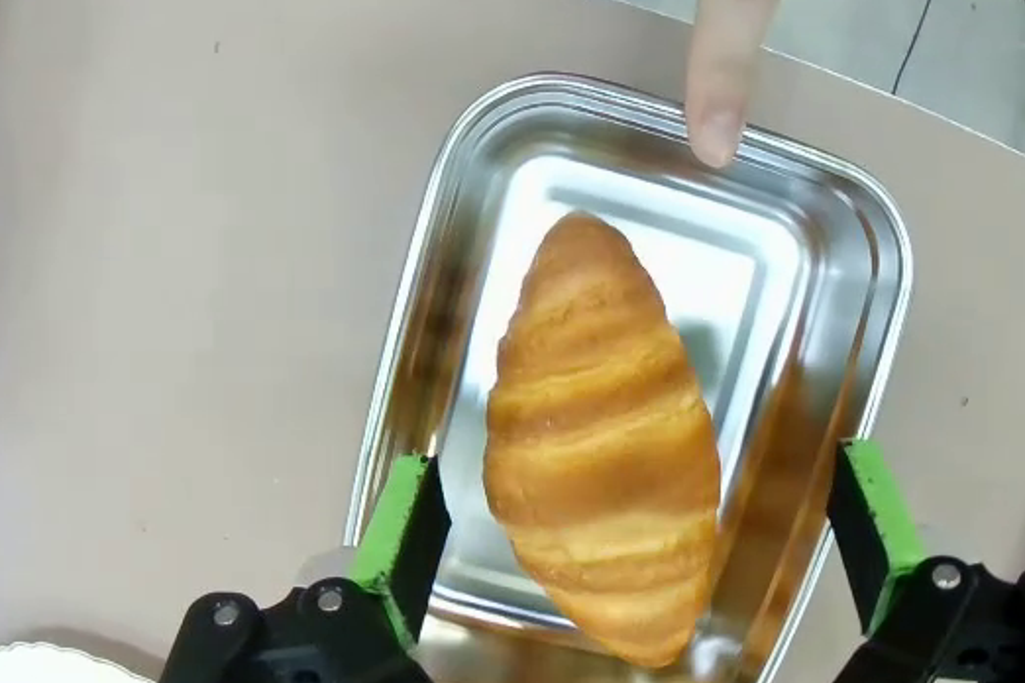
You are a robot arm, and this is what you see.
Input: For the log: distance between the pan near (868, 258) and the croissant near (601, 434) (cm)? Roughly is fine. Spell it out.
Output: nine centimetres
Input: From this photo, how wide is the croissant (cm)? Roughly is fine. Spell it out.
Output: six centimetres
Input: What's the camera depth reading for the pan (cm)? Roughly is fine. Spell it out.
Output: nineteen centimetres
